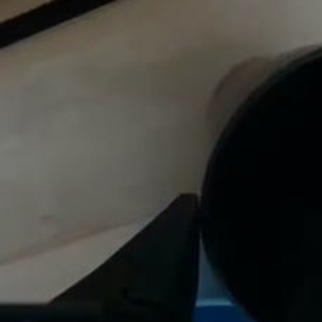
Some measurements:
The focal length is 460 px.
What's the range from the camera to the spot at pixel (260,16)? Roughly is fine. Answer: 8 inches
Depth reading at the spot at pixel (83,196)? Roughly is fine. Answer: 9 inches
What depth does the camera see the spot at pixel (308,3) at? Roughly is fine. Answer: 8 inches
